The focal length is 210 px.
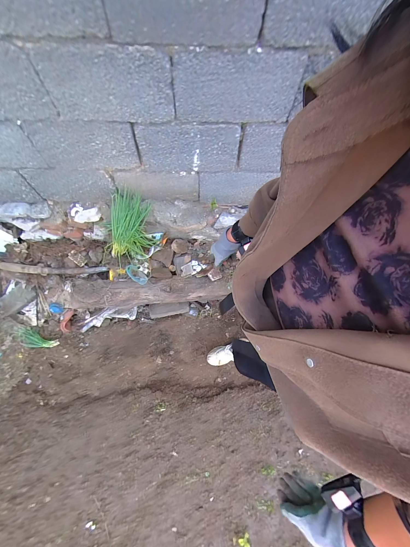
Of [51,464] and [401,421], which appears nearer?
[401,421]

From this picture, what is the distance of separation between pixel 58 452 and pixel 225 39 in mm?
1904

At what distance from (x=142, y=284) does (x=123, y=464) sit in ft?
3.102

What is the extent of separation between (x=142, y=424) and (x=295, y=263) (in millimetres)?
1322

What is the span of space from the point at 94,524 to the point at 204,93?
6.242 ft

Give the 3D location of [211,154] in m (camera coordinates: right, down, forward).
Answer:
(0.026, -0.484, 0.844)

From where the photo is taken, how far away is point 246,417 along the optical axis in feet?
3.857

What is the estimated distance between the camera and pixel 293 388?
282 millimetres

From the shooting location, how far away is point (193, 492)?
1.045 m

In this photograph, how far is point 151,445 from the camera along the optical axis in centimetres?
112.1

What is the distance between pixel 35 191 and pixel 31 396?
1.118 meters

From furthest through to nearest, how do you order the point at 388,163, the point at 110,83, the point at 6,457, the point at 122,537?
the point at 6,457 → the point at 122,537 → the point at 110,83 → the point at 388,163

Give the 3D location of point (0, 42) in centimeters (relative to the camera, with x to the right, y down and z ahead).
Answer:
(-53.3, -60.2, 54.2)

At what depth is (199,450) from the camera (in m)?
1.110

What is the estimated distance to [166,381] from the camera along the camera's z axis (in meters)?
1.248

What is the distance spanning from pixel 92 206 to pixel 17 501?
1516 millimetres

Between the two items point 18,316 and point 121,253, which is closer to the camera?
point 121,253

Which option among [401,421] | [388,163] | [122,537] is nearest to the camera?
[401,421]

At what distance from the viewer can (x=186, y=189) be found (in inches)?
39.59

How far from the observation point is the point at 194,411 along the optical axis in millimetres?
1168

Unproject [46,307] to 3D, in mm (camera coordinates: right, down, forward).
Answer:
(-965, 204, 1266)

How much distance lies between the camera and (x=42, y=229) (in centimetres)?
113.8

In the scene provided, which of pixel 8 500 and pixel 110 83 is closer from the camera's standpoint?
pixel 110 83
